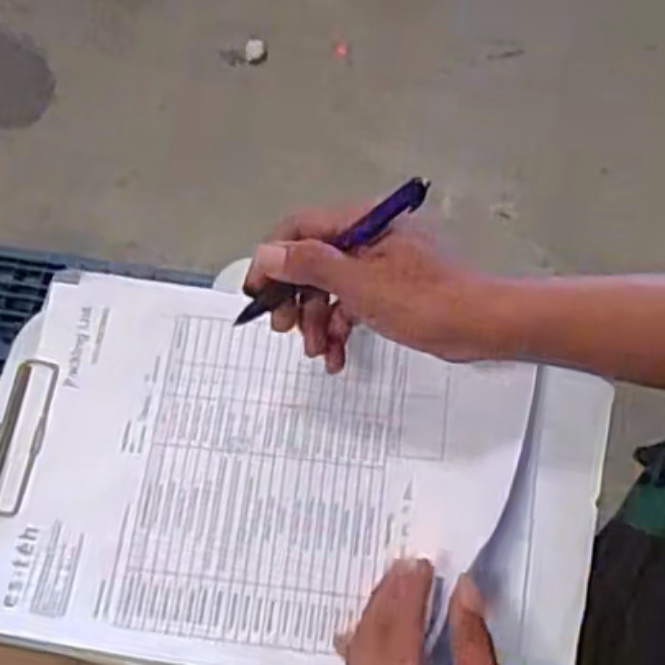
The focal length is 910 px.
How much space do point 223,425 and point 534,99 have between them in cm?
138.4

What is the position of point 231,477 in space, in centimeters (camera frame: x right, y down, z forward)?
(-5.9, 8.5, 54.9)

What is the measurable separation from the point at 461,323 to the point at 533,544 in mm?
148

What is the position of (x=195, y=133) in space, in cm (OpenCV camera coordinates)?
(-30.2, -44.0, 198.9)

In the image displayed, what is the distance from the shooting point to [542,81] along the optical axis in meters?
1.74

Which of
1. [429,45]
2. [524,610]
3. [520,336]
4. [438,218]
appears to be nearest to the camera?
[520,336]

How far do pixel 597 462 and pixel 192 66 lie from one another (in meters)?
1.65

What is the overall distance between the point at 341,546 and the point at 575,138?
4.683 ft

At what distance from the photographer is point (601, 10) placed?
1.89 m

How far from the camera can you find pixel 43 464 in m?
0.56

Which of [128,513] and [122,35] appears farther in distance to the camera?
[122,35]

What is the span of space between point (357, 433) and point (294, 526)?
6.5 cm

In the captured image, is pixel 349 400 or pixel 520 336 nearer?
pixel 520 336

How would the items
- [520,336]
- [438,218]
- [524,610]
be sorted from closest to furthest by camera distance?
[520,336], [524,610], [438,218]

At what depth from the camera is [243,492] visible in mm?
546

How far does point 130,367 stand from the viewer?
57.4 cm

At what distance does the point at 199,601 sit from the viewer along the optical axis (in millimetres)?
527

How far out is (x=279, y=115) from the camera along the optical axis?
77.79 inches

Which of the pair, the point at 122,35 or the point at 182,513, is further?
the point at 122,35

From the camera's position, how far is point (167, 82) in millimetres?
1972

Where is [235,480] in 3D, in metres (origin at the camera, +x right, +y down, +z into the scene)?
(-0.057, 0.086, 0.549)

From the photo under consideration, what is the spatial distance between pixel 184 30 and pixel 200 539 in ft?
5.38

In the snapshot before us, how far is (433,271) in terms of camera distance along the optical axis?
470mm
